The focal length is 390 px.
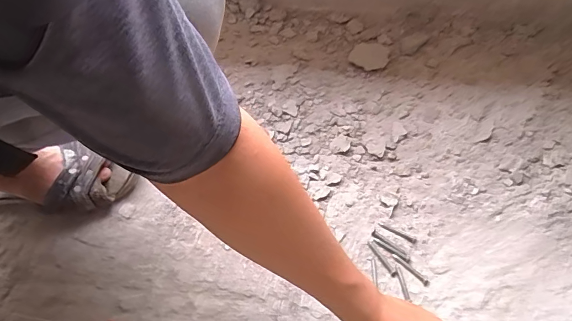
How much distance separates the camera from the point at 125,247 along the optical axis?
520 mm

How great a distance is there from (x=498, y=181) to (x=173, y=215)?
1.450 feet

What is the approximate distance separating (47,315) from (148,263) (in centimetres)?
13.3

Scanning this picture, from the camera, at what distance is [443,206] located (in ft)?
1.715

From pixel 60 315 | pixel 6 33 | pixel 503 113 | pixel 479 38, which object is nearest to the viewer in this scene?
pixel 6 33

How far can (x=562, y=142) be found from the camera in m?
0.539

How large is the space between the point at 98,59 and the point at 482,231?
0.486 meters

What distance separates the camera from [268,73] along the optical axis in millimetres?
650

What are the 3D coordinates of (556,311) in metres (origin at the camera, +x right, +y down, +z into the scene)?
(0.312, 0.175, 0.454)

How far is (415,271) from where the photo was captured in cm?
48.6

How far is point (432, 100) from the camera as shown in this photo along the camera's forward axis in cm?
59.7

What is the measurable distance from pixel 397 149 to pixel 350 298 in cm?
27.1

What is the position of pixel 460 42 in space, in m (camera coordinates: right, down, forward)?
(0.283, -0.191, 0.639)

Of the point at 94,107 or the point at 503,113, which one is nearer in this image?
the point at 94,107

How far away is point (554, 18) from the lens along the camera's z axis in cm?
62.8

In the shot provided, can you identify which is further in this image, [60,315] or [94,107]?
[60,315]

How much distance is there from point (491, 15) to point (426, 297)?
1.527ft

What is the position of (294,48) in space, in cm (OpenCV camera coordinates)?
(1.4, -18.6, 65.5)

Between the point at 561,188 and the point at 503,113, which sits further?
the point at 503,113

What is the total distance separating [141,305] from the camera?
0.487 m

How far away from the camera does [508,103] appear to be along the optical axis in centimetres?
57.2

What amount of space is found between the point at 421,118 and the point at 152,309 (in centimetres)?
45.2

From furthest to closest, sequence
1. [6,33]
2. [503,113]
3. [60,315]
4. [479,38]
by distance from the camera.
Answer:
[479,38] → [503,113] → [60,315] → [6,33]
